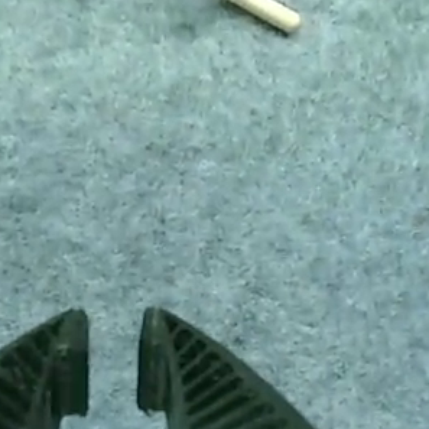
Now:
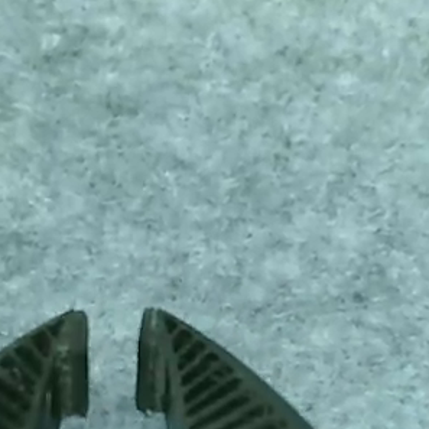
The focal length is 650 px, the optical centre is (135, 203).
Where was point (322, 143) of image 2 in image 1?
[190, 217]
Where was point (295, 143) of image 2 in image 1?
[168, 220]
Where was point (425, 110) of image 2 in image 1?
[272, 182]
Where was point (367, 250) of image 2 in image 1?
[240, 301]
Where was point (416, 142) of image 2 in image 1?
[269, 208]
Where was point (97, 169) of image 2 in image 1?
[7, 258]
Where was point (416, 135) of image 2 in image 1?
[267, 202]
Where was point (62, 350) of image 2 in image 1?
on the gripper
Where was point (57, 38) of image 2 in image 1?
out of view
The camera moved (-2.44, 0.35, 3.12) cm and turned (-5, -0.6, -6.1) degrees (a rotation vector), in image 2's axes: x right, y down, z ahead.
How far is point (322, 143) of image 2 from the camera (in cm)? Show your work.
In image 1: (190, 217)
Lens distortion: small
With the camera's turn undone = (190, 217) rotated by (5, 0.6, 6.1) degrees = (198, 166)
Shift in x = 198 - 322 = -124 px
Pixels from centre = 198 - 135 = 63 px
Depth = (focal length * move right - pixels from centre * move ahead) / shift = (650 * (-2.44) - 63 * 3.12) / (-124) = (-1586 - 196.56) / (-124) = -1782.56 / (-124) = 14.4 cm
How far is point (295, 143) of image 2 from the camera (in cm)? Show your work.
In image 1: (168, 220)
Lens distortion: small
With the camera's turn undone = (168, 220) rotated by (5, 0.6, 6.1) degrees = (176, 167)
Shift in x = 176 - 295 = -119 px
Pixels from centre = 176 - 135 = 41 px
Depth = (focal length * move right - pixels from centre * move ahead) / shift = (650 * (-2.44) - 41 * 3.12) / (-119) = (-1586 - 127.92) / (-119) = -1713.92 / (-119) = 14.4 cm
